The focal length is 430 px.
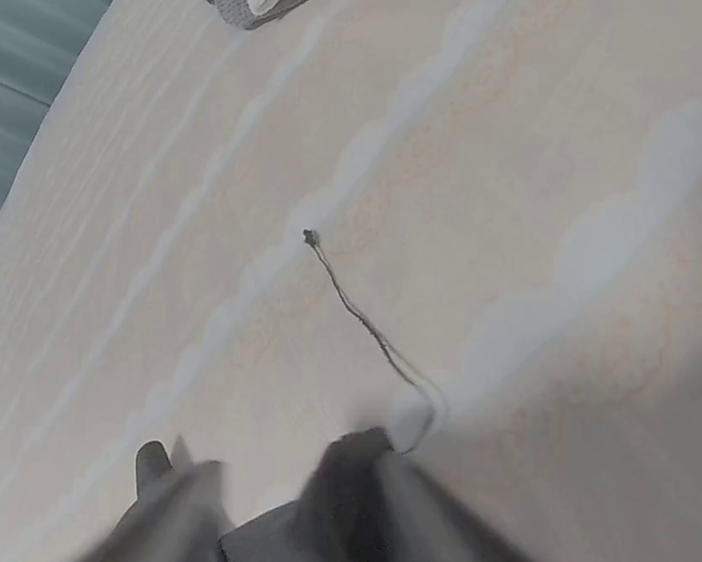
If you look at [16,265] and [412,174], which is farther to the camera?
[16,265]

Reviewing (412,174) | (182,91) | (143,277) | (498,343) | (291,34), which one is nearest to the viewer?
(498,343)

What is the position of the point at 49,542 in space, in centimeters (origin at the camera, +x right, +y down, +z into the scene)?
(-20.2, 18.9, 23.6)

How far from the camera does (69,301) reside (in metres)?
0.317

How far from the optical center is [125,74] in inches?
16.57

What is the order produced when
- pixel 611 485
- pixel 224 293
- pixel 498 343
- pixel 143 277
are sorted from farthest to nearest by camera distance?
pixel 143 277, pixel 224 293, pixel 498 343, pixel 611 485

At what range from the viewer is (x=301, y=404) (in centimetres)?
13.5

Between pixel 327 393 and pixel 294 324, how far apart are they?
0.028 m

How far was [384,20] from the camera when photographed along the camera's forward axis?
0.154m

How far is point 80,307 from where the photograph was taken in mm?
294

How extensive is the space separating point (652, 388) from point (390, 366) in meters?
0.064

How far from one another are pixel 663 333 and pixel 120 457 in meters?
0.231

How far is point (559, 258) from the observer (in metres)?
0.098

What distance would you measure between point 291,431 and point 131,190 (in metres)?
0.231

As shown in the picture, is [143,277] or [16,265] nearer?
[143,277]

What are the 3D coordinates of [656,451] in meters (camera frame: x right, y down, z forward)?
(0.061, 0.034, 0.076)

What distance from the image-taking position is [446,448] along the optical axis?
103 millimetres

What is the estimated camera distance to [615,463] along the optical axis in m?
0.080

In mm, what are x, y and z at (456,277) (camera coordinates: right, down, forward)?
(27, -1, 113)

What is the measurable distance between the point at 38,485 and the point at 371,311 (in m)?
0.327

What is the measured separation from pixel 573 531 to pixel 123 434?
0.204m

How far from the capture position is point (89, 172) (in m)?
0.396

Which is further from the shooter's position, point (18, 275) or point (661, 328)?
point (18, 275)
